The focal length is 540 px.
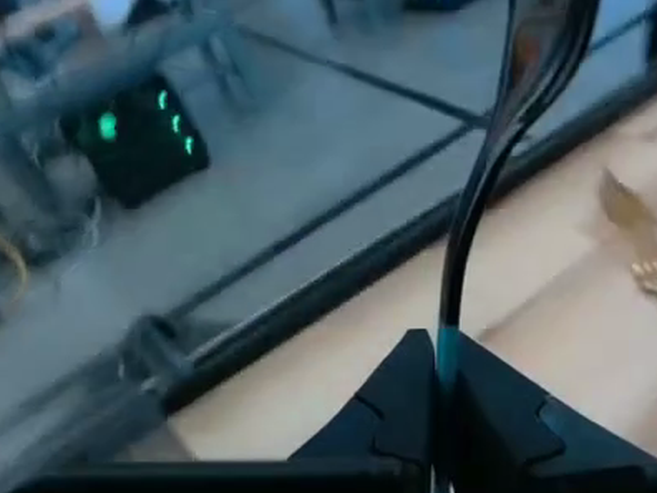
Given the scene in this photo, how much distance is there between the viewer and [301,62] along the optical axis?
11.460 ft

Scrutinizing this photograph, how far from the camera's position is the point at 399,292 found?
403 millimetres

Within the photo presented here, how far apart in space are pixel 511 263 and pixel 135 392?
28.4 centimetres

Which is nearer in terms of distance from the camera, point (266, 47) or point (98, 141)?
point (98, 141)

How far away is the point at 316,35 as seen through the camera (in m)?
3.743

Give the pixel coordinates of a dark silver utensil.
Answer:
(515, 107)

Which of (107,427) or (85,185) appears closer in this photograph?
(107,427)

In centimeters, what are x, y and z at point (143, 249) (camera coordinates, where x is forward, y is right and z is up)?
(234.2, -76.7, -1.6)

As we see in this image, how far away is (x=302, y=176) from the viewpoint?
2379 mm

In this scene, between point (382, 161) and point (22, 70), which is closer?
point (382, 161)

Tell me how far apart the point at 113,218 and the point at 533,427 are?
9.136ft

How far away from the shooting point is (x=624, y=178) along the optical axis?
0.413m

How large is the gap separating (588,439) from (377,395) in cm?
2.8

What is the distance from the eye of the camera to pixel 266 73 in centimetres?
349.2

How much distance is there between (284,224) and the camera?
214.2cm

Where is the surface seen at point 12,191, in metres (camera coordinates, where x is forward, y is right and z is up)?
(2.877, -1.580, 0.273)

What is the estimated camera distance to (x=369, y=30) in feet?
11.483

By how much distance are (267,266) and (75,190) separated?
4.166 feet
